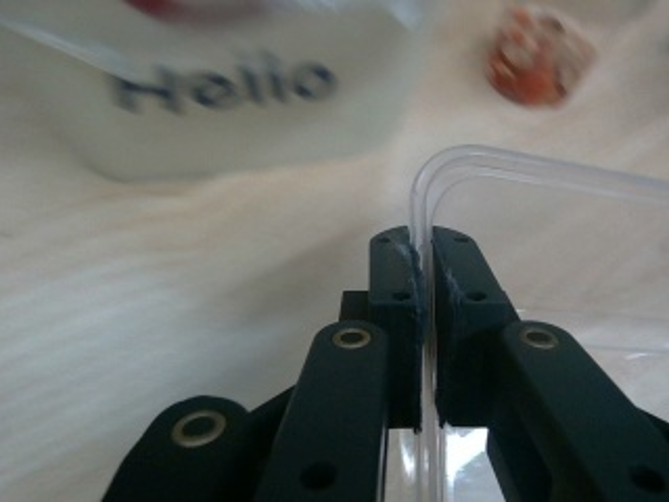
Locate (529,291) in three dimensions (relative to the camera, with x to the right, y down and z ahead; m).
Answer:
(0.080, 0.017, 0.180)

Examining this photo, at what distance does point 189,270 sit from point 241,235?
0.024 metres

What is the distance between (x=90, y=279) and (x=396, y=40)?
0.456 feet

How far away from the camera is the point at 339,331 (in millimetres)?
77

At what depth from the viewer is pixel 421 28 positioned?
0.153m

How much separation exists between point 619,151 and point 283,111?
17.0 centimetres

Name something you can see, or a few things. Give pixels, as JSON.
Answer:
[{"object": "clear plastic lid", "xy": [611, 260]}]

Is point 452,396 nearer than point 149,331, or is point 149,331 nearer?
point 452,396

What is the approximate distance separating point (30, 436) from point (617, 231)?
9.38 inches

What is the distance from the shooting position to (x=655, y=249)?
192 mm

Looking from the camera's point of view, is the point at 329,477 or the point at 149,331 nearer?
the point at 329,477

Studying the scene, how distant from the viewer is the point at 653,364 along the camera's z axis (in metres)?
0.168

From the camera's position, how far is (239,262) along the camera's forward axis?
0.593ft

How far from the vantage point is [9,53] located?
133 millimetres

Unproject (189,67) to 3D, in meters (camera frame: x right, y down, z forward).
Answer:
(-0.044, -0.056, 0.143)

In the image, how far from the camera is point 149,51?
0.443 ft

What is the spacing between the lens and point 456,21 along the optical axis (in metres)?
0.251

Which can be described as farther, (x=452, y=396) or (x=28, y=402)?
(x=28, y=402)
